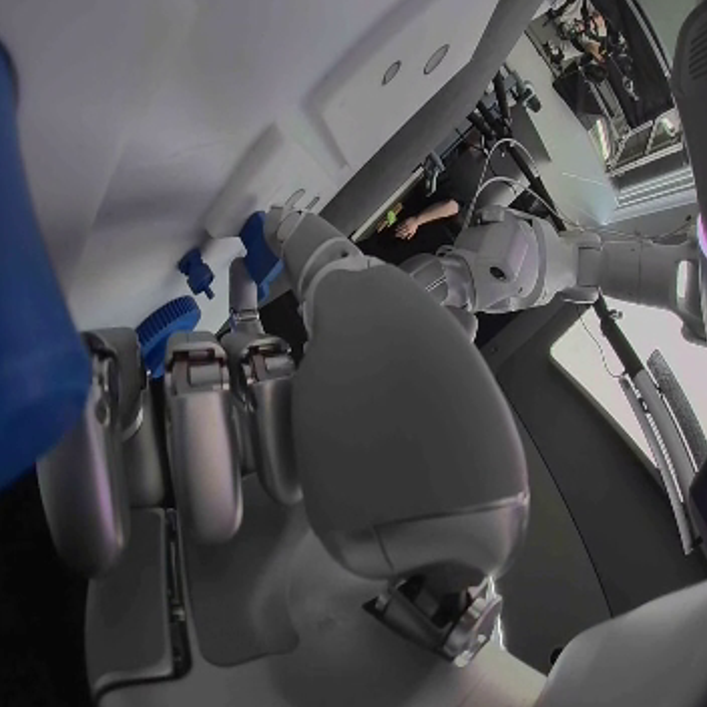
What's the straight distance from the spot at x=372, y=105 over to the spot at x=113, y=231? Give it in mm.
137mm.

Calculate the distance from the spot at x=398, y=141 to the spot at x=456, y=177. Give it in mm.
1516mm.

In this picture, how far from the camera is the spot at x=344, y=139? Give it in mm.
137mm.

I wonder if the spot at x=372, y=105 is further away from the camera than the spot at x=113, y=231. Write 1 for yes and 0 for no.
1

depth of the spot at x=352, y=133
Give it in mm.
140mm.

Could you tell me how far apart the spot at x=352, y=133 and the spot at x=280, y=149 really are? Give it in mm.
64mm.

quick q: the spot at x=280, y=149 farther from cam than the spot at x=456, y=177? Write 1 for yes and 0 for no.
0

